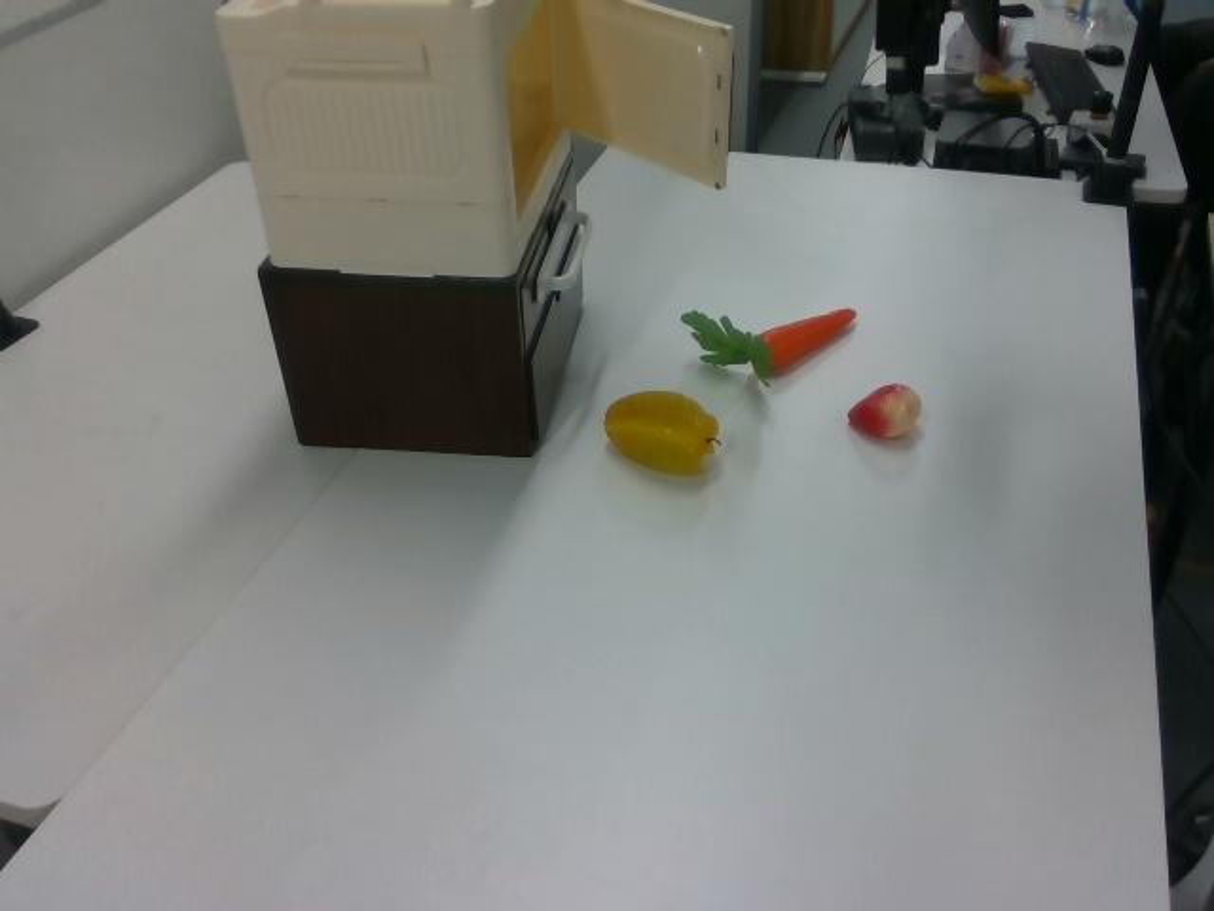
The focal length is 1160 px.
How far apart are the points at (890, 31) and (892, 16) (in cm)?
3.4
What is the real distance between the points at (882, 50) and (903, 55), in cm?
2.9
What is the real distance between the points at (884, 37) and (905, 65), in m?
0.033
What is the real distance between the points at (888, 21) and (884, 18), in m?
0.005
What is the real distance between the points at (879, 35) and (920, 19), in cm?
4.7
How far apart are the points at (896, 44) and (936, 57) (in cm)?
12.6
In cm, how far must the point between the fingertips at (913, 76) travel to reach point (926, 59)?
4.3
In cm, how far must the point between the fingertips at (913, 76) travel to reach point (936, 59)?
4.4
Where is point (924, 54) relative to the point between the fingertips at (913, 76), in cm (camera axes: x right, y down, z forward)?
1.8, -3.1, 2.6
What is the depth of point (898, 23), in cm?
104.2
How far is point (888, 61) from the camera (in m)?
1.080
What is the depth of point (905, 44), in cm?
106.5
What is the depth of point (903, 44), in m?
1.051
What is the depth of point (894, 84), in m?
1.090
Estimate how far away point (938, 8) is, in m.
1.117
